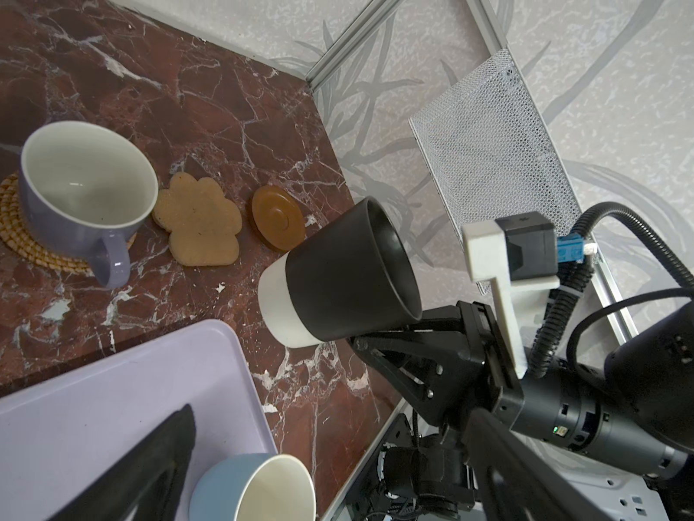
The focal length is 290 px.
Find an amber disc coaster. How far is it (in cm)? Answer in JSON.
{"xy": [277, 218], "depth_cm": 48.7}
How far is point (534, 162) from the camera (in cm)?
52.7
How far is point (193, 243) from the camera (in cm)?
36.7
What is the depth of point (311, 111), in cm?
69.1
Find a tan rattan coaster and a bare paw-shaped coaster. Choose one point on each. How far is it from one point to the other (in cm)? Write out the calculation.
Tan rattan coaster: at (11, 226), depth ≈ 25.2 cm
Bare paw-shaped coaster: at (199, 226), depth ≈ 38.1 cm
Offset across the image ≈ 10.6 cm
Depth offset = 38.1 − 25.2 = 12.9 cm
Total distance = √(offset across the image² + depth offset²) = √(10.6² + 12.9²) = 16.7 cm
